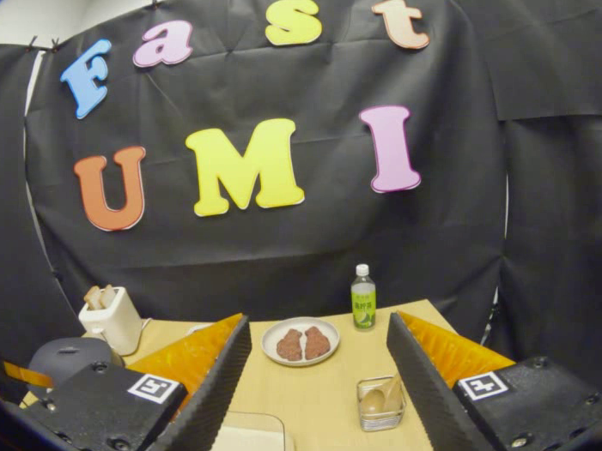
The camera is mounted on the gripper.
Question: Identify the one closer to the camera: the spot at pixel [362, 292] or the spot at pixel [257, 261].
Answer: spot at pixel [362, 292]

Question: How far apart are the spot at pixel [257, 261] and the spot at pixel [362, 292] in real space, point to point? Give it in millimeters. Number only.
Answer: 375

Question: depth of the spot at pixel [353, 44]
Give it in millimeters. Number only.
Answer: 765

